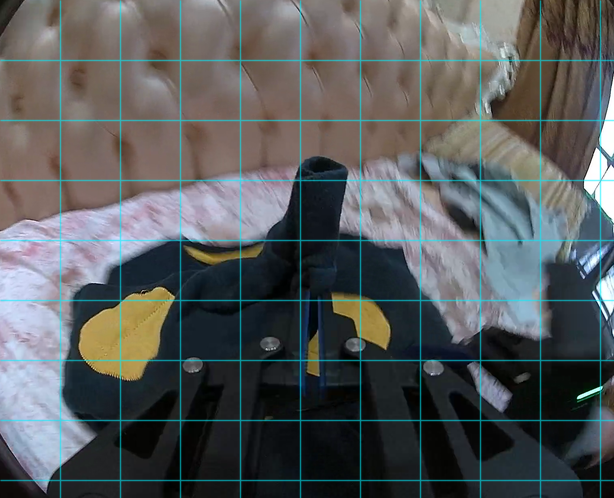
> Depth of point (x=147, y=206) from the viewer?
29.4 centimetres
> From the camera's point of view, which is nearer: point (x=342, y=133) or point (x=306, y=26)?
point (x=306, y=26)
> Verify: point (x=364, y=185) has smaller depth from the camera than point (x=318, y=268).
nope
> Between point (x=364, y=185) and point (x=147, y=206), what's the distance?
35.1 centimetres
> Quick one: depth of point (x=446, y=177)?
44.5 centimetres
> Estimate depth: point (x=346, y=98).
43.0 centimetres
